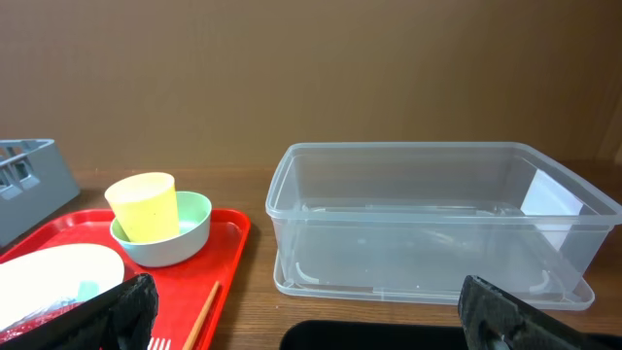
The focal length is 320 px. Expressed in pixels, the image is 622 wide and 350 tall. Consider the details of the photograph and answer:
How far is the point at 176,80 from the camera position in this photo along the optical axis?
22.74 inches

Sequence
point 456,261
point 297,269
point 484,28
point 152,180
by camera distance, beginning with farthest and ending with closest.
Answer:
point 484,28 > point 152,180 > point 297,269 > point 456,261

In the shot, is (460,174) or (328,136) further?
(328,136)

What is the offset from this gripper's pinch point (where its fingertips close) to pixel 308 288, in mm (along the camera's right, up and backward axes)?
(1, -86, -239)

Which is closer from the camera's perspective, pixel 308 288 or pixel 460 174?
pixel 308 288

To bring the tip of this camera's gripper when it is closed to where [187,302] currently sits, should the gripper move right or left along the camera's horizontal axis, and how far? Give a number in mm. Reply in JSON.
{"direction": "left", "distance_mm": 126}

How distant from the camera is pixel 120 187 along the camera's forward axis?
38.5cm

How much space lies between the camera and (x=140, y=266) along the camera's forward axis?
0.378 metres

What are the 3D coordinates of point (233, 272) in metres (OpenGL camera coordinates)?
(-0.082, -0.109, -0.347)

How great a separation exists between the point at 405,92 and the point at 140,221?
1.523ft

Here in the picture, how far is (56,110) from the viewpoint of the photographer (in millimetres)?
616

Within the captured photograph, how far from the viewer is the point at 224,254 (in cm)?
39.4

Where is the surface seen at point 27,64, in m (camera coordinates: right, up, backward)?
(-0.520, 0.203, -0.580)

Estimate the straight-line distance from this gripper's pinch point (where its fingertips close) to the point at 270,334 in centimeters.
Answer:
23.1

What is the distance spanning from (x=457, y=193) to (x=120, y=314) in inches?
17.77

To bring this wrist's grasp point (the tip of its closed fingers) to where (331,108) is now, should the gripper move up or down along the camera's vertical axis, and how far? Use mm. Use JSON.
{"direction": "up", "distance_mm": 156}

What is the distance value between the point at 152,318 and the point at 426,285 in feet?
0.952

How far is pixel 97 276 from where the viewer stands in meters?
0.359

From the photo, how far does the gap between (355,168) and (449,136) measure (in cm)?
25.7

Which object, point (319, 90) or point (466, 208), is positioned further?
point (319, 90)

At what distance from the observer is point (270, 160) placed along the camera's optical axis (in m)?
0.638

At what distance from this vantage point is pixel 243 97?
0.585 metres

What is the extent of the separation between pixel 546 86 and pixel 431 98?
19.6 centimetres

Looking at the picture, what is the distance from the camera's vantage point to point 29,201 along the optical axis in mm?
474

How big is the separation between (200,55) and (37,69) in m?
0.316

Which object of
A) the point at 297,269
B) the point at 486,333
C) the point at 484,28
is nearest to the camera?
the point at 486,333

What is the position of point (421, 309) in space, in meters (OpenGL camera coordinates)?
(0.112, -0.134, -0.311)
